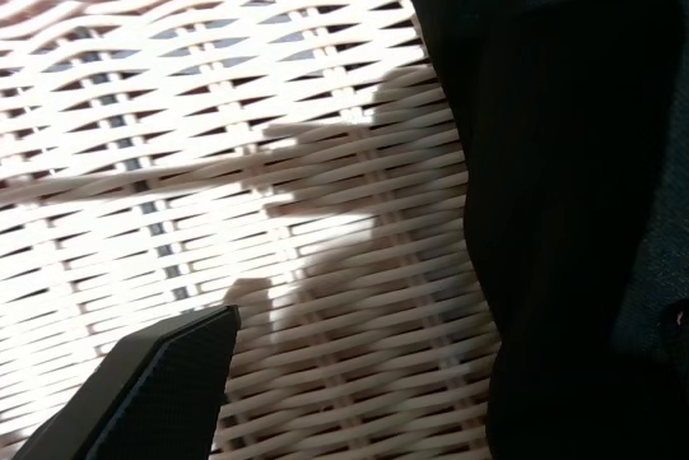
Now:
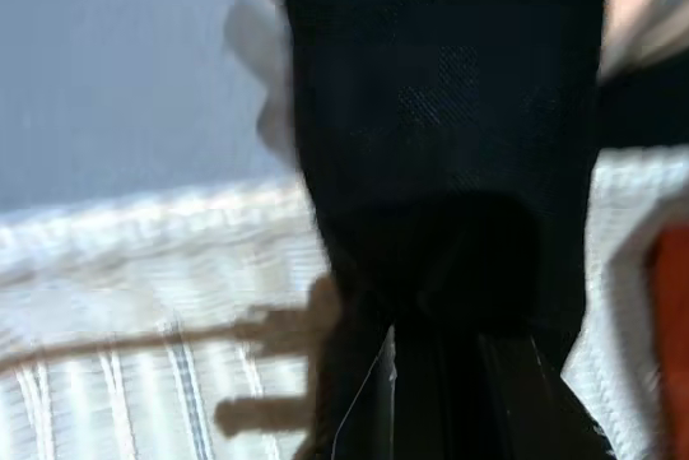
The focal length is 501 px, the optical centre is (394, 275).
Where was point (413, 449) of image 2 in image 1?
on the gripper
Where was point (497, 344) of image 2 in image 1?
on the gripper
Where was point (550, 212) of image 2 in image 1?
moved
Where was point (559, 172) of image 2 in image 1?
moved
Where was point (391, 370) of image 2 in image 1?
on the gripper
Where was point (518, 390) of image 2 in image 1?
on the gripper
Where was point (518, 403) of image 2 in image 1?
on the gripper
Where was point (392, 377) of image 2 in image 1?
on the gripper
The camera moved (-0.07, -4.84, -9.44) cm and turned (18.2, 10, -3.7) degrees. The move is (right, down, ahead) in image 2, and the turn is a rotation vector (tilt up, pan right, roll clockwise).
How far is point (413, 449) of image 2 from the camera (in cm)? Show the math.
In image 1: it moves with the camera, so can't triangulate
Depth ~ 7.3 cm
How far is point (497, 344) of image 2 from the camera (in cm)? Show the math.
In image 1: it moves with the camera, so can't triangulate
Depth ~ 8.9 cm
